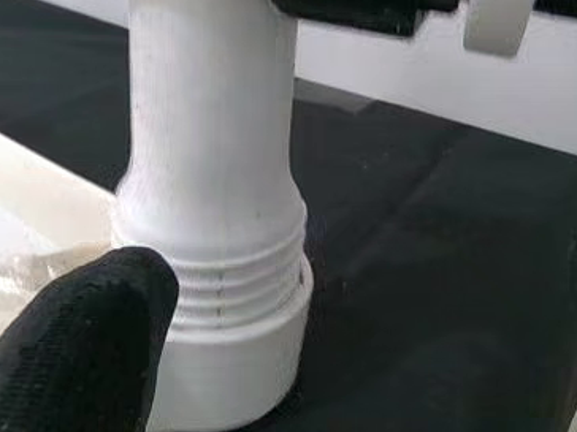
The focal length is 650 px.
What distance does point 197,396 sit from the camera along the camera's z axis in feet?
0.57

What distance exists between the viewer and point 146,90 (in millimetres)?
144

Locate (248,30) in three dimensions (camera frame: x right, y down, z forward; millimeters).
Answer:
(-8, -38, 131)

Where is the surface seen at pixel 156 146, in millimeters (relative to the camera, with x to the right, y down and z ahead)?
(-30, -16, 149)

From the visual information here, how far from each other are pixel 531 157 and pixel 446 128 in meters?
0.06

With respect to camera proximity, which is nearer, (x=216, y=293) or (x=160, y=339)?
(x=160, y=339)

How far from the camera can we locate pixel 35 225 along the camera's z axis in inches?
9.84

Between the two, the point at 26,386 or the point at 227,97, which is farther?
the point at 227,97

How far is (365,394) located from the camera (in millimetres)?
213

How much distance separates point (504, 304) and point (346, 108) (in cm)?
19.8

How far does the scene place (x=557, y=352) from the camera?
0.773 feet

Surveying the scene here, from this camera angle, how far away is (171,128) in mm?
145

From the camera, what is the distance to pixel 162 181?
0.501ft

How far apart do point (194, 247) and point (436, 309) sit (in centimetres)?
13.0

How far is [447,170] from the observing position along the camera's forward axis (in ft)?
1.16

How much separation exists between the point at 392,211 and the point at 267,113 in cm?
17.9

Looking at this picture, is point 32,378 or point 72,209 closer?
point 32,378

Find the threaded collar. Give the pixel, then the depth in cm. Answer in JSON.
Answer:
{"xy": [225, 309], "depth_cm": 16.4}
